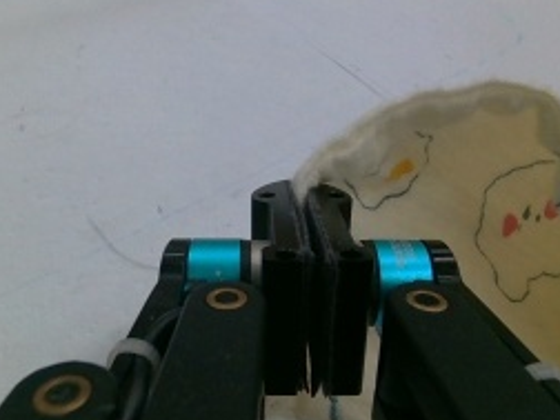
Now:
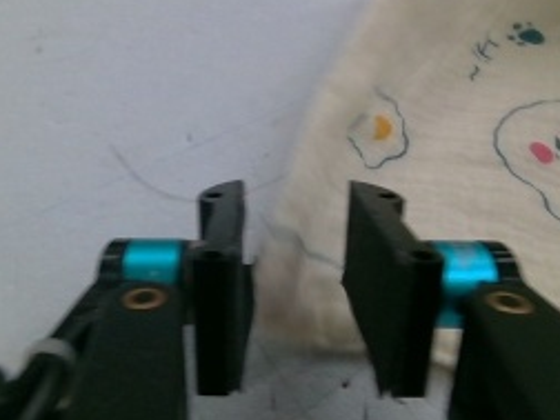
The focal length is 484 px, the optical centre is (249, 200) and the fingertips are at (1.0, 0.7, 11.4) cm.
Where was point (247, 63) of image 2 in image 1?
[212, 138]
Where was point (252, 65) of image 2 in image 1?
[216, 140]
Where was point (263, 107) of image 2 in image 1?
[225, 180]
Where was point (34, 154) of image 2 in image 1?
[19, 228]
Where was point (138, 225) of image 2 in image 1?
[115, 293]
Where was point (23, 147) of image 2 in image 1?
[9, 222]
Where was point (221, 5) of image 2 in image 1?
[189, 83]
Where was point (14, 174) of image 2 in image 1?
[1, 248]
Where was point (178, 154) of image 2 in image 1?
[150, 226]
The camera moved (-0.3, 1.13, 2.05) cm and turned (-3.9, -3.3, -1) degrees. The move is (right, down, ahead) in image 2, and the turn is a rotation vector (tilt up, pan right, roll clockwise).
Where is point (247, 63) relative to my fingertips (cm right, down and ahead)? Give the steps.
In image 1: (212, 138)
Lens distortion: small
Without the rotation = (212, 138) rotated by (3.9, 3.3, 1) degrees = (241, 104)
Shift in y = 104 − 63 = 41 px
Pixels from centre = 104 − 200 = -96 px
Depth = (focal length × move down − pixels from centre × move ahead) / shift = (484 × 1.13 − (-96) × 2.05) / 41 = (546.92 − (-196.8)) / 41 = 743.72 / 41 = 18.1 cm
Right of the camera = (x − centre x) × depth / focal length = (247 − 249) × 18.1 / 484 = -0.1 cm
Down from the camera = (y − centre y) × depth / focal length = (63 − 200) × 18.1 / 484 = -5.1 cm
From the fingertips = (right, down, depth) − fingertips = (-0.1, -5.1, 18.1) − (1.0, 0.7, 11.4) = (-1.1, -5.8, 6.7) cm
Would closing now pinch that exact spot? no
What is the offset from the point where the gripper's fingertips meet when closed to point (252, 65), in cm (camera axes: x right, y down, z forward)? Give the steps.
In image 1: (216, 140)
Lens distortion: small
Without the rotation = (216, 140) rotated by (3.9, 3.3, 1) degrees = (245, 106)
Shift in y = 106 − 65 = 41 px
Pixels from centre = 106 − 200 = -94 px
Depth = (focal length × move down − pixels from centre × move ahead) / shift = (484 × 1.13 − (-94) × 2.05) / 41 = (546.92 − (-192.7)) / 41 = 739.62 / 41 = 18.0 cm
Right of the camera = (x − centre x) × depth / focal length = (252 − 249) × 18.0 / 484 = 0.1 cm
Down from the camera = (y − centre y) × depth / focal length = (65 − 200) × 18.0 / 484 = -5.0 cm
From the fingertips = (right, down, depth) − fingertips = (0.1, -5.0, 18.0) − (1.0, 0.7, 11.4) = (-0.9, -5.7, 6.6) cm
Would closing now pinch that exact spot? no
